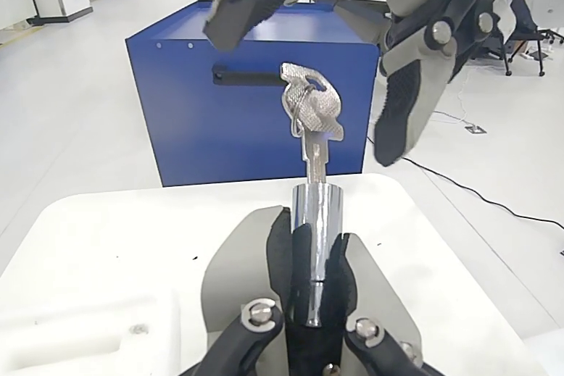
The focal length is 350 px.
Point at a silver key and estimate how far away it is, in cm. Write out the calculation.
Position in the image: (309, 98)
Edges: (291, 126), (340, 110)
Apparent span = √((340 − 291)² + (126 − 110)²) = 52 px
Real span ≈ 2.0 cm
Distance = focal length × real span ÷ apparent span = 350 × 2.0 ÷ 52 = 13.5 cm
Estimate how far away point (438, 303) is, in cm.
41.8
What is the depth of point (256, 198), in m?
0.584
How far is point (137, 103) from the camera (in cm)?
253.8
